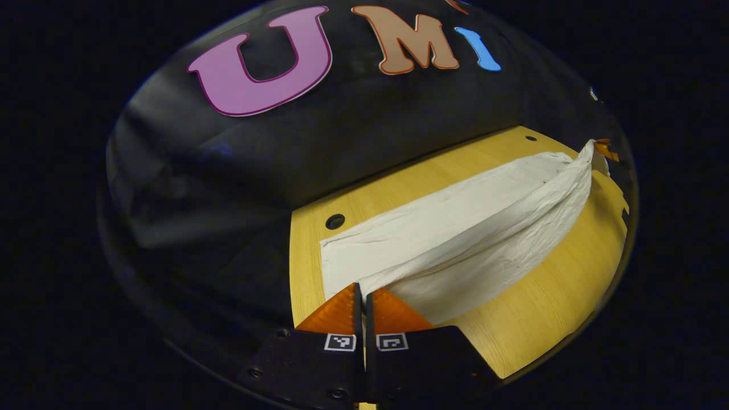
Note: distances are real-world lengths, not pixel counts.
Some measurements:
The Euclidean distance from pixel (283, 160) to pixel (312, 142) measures 8.0 cm.
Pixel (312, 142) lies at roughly 36.6 cm from the camera.
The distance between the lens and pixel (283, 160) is 37.3 cm.
